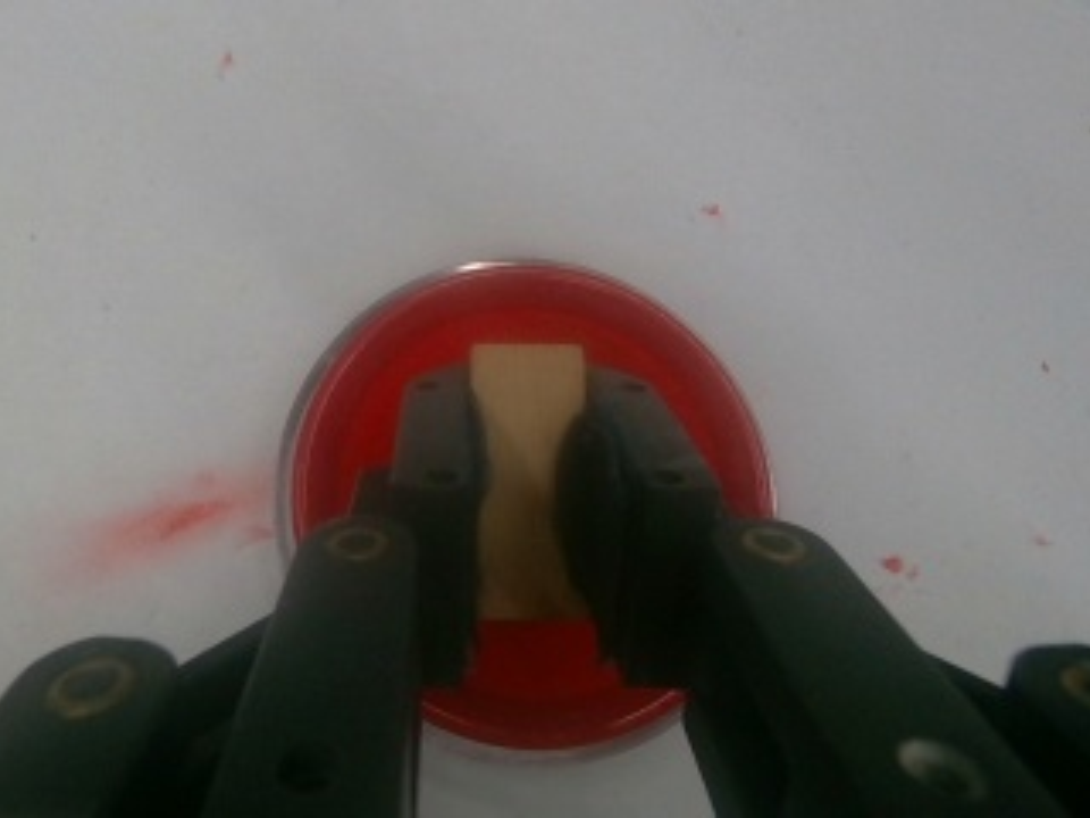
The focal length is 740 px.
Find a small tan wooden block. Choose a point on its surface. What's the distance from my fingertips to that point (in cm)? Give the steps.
Where the fingertips would meet: pixel (520, 451), depth ≈ 11.2 cm
Small tan wooden block: pixel (526, 475), depth ≈ 9.4 cm
Forward = object depth − fingertip depth = 9.4 − 11.2 = -1.8 cm
Right of the fingertips ≈ -0.1 cm
Down from the fingertips ≈ 0.2 cm
Total distance = √(forward² + right² + down²) = √((-1.8)² + (-0.1)² + 0.2²) = 1.8 cm
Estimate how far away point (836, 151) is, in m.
0.156
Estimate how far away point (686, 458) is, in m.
0.079
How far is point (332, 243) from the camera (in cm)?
13.9
